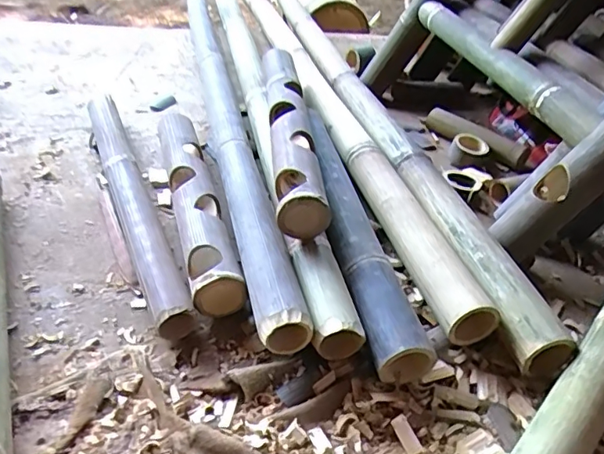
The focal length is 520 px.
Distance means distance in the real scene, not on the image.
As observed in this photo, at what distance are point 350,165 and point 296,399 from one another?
17.98 inches

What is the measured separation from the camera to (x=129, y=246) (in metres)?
0.807

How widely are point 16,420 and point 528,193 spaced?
765 millimetres

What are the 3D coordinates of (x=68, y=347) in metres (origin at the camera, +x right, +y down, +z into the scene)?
(-0.308, 0.159, 0.691)

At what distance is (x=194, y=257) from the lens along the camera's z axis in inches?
29.37

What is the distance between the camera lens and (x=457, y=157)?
108.4 centimetres

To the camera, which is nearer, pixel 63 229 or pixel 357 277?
pixel 357 277

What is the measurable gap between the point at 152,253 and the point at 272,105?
0.411 meters

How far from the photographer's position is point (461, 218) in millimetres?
814

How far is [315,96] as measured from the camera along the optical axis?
113.5 cm

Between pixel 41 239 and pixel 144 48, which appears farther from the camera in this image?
pixel 144 48

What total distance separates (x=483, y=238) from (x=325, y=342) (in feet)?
0.992

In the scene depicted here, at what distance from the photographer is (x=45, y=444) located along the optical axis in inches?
22.92

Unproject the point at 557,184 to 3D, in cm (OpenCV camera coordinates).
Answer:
(38.5, -6.4, 79.0)

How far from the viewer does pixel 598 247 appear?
90.9 cm

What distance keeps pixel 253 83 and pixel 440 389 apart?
0.778 m

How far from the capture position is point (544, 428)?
563 millimetres

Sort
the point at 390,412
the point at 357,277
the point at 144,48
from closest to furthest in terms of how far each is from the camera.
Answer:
the point at 390,412 < the point at 357,277 < the point at 144,48

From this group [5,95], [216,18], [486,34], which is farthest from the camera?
[216,18]

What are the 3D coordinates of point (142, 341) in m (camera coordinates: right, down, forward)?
(-0.215, 0.155, 0.706)

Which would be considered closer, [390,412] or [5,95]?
[390,412]

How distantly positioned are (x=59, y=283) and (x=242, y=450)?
380 mm

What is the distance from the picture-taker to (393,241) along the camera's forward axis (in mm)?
829
